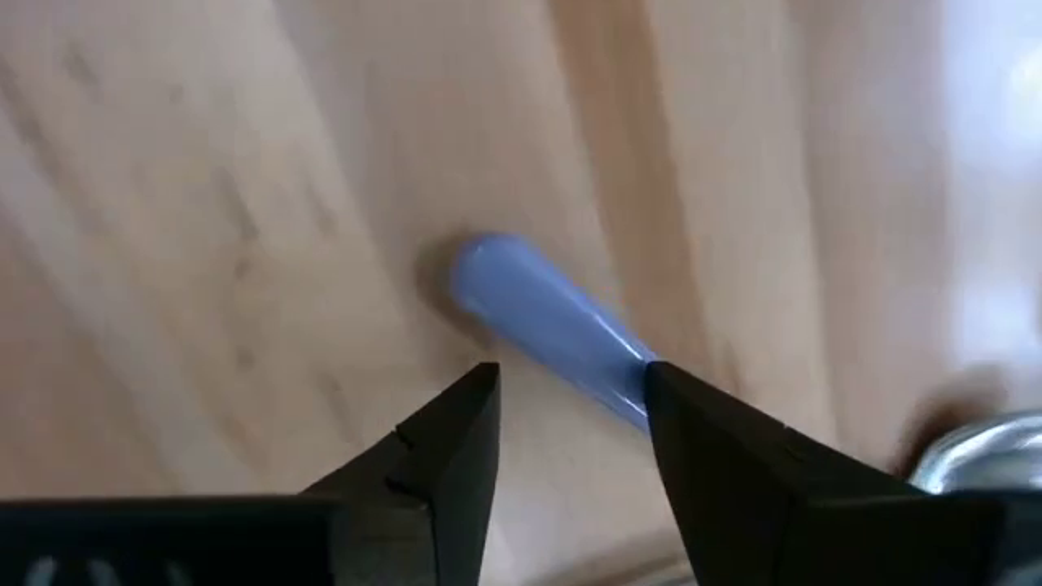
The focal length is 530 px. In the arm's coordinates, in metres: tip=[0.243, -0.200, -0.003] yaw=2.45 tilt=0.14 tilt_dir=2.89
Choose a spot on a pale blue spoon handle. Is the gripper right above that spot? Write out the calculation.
Pale blue spoon handle: pixel (512, 287)
Where the gripper would land: (573, 368)
Offset right in the image ≈ -0.013 m
Offset up in the image ≈ 0.019 m
Image right, in the arm's axes = (cos(yaw), sin(yaw)) = (cos(2.45), sin(2.45)) = (-0.770, 0.638)
Image up, in the arm's axes = (-sin(yaw), cos(yaw)) = (-0.638, -0.770)
Move = offset right * image right + offset up * image up = -0.013 * (-0.770, 0.638) + 0.019 * (-0.638, -0.770) = (-0.002, -0.023) m
Target = tip + move = (0.243, -0.200) + (-0.002, -0.023) = (0.241, -0.223) m
Length of the move = sqrt((-0.002)^2 + (-0.023)^2) = 0.023 m
Lined up (within 0.02 m)? 0.023 >= 0.02, so no
